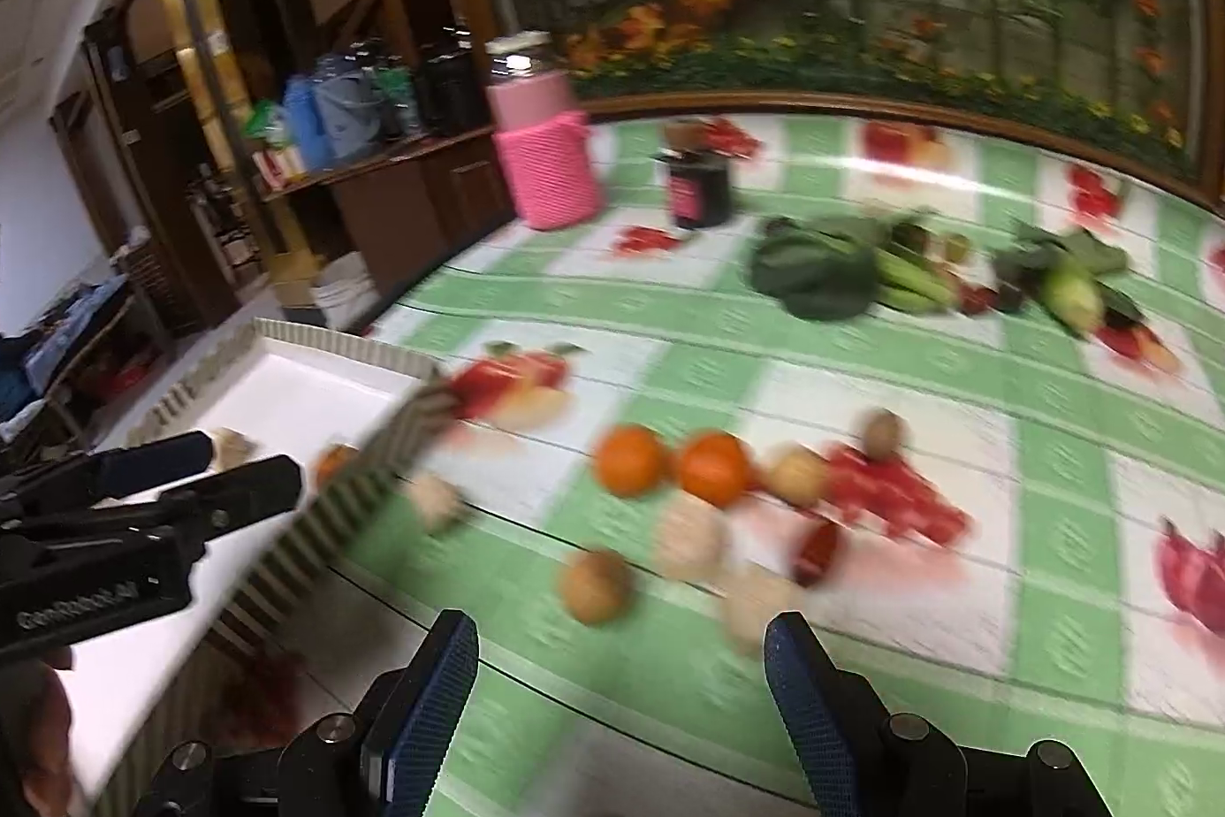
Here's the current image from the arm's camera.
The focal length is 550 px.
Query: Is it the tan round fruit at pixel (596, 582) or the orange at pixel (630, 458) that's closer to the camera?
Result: The tan round fruit.
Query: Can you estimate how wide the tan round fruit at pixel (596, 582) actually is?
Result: 1.0 inches.
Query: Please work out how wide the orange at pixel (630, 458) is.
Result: 1.2 inches.
